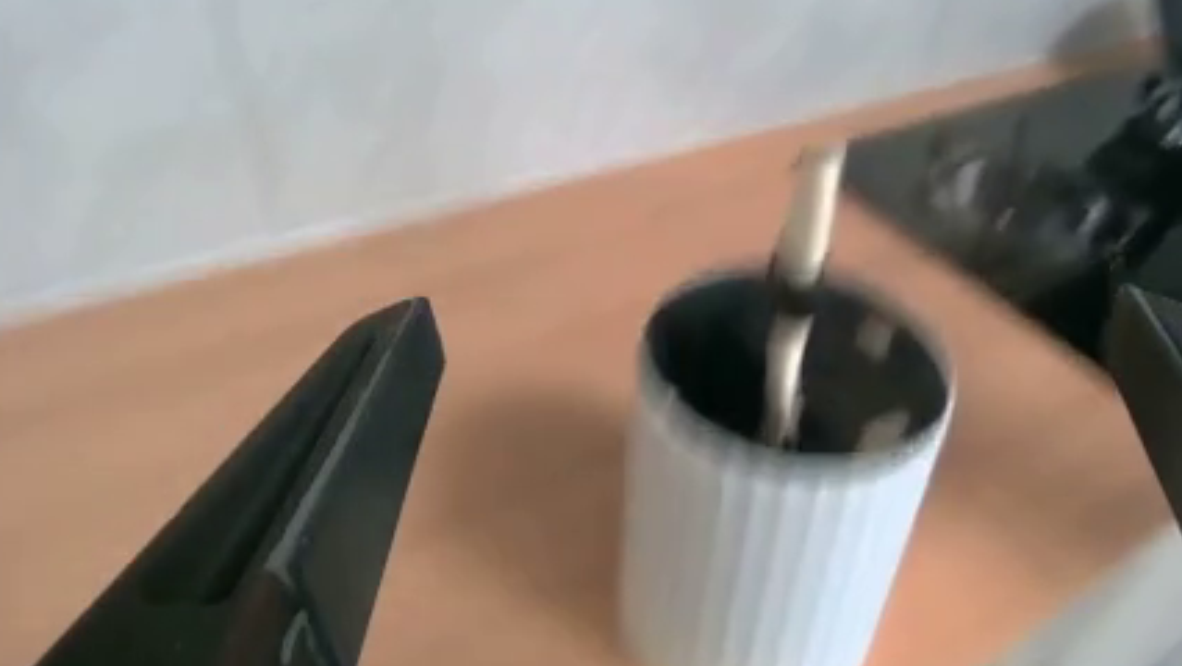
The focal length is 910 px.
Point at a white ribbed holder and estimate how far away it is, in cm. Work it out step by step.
Position in the image: (764, 534)
Opposite edges: (627, 489), (910, 529)
Size in pixels = sqrt((910 - 627)**2 + (529 - 489)**2) = 286 px
Actual size ~ 13.4 cm
Depth = focal length * actual size / size in pixels = 910 * 13.4 / 286 = 42.6 cm
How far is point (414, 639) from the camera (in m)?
0.504
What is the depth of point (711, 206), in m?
0.908
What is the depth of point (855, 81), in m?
1.075
